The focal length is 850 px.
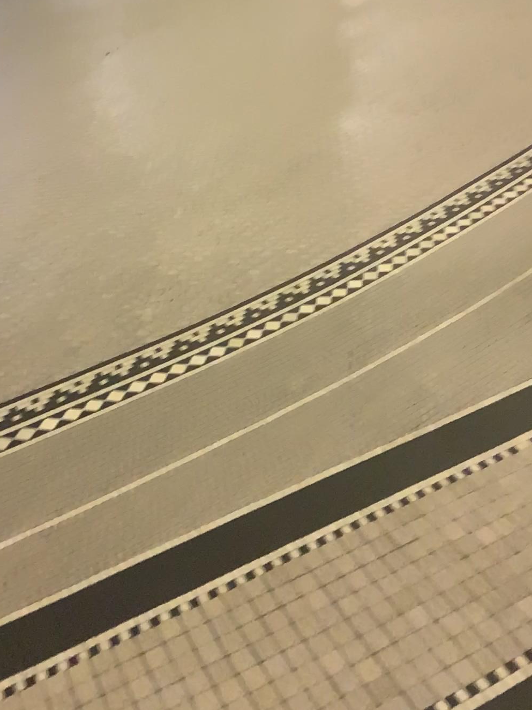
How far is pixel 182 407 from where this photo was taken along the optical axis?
217 cm

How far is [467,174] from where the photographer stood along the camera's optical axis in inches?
122

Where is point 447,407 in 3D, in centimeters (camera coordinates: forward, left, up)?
(204, -43, -12)

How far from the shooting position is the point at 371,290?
2505 mm

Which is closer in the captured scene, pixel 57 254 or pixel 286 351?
pixel 286 351

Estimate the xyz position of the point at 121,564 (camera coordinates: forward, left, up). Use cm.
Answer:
(175, 29, -42)

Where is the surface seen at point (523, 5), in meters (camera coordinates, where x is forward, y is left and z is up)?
(4.88, -1.50, 2.02)

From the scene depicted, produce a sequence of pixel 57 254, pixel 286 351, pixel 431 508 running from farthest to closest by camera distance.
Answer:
pixel 57 254 > pixel 286 351 > pixel 431 508

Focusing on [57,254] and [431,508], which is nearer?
[431,508]

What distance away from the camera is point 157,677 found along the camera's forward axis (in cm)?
153

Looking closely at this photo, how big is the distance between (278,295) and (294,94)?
1.91m

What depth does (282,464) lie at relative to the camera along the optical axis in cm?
196

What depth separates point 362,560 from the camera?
169 centimetres

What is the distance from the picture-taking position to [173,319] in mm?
2508

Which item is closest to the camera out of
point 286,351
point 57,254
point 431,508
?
point 431,508

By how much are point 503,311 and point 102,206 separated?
165cm

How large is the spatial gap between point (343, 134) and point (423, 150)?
1.32 ft

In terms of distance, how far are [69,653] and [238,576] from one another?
0.34m

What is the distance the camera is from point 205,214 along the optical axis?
3.08m

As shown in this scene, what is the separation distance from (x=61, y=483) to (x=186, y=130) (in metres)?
2.33

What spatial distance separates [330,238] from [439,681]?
163cm

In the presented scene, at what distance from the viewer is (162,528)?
1.82 meters
